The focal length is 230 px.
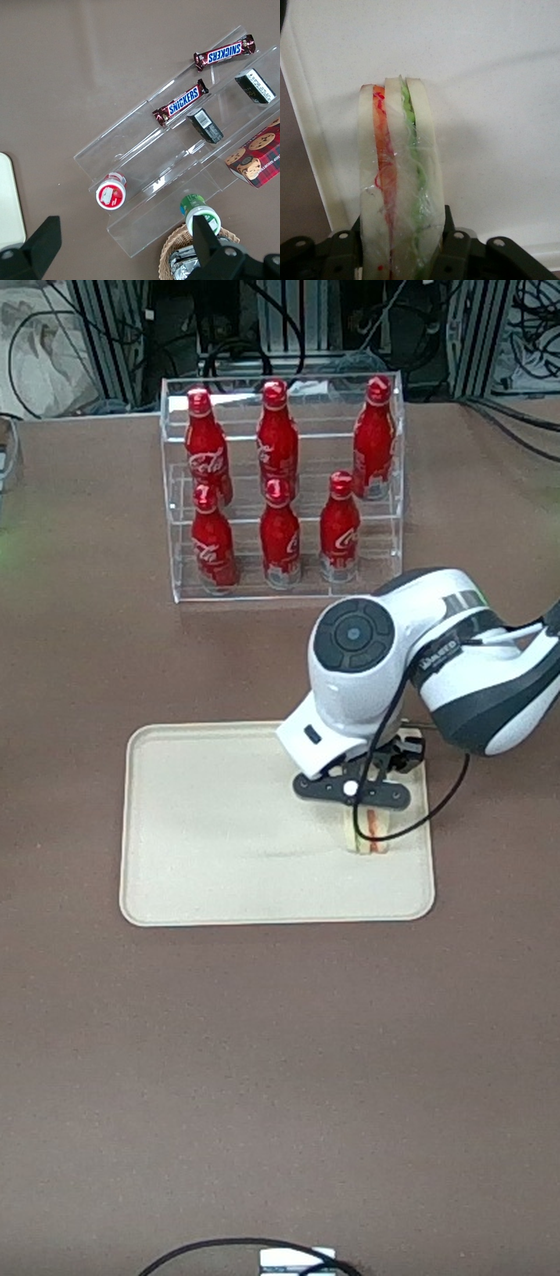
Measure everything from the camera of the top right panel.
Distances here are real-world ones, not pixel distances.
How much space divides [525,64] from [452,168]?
0.098 meters

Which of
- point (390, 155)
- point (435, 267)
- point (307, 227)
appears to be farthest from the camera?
point (307, 227)

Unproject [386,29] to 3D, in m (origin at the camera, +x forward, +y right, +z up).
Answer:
(0.169, -0.024, 0.082)

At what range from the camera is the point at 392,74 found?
0.577ft

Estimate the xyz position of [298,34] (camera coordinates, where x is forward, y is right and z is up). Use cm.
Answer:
(17.4, -9.2, 8.1)

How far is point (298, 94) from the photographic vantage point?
7.15 inches

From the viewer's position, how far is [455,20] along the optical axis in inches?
6.45

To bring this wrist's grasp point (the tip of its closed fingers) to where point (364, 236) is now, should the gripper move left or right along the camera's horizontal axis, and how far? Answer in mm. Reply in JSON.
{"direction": "left", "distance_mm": 19}

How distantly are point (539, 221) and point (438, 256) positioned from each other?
0.466ft

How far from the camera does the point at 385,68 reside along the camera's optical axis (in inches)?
6.90

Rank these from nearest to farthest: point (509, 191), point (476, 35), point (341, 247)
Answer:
point (341, 247) < point (476, 35) < point (509, 191)

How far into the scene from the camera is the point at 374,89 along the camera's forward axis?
16.1 cm

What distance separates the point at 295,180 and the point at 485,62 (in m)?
0.191

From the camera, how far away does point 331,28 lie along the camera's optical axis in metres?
0.172

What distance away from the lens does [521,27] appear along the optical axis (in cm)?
16.1

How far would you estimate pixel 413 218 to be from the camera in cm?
11.4

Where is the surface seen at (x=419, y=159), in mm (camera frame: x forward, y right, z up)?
(130, 0, -12)

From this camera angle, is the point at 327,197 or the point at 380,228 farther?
the point at 327,197

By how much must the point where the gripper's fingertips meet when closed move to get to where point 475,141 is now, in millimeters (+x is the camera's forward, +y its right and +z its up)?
(19, 53, 53)

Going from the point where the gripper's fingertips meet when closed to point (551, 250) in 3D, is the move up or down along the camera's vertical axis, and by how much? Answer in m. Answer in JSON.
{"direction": "down", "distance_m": 0.044}

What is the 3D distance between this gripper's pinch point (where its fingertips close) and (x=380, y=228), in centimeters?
5.2

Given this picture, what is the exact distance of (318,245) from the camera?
0.378 feet

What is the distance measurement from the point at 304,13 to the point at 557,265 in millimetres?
291

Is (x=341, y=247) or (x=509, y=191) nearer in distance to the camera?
(x=341, y=247)

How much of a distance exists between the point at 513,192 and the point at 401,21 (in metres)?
0.162

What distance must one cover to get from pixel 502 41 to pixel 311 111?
0.519 ft

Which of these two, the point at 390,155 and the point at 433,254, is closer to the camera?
the point at 433,254
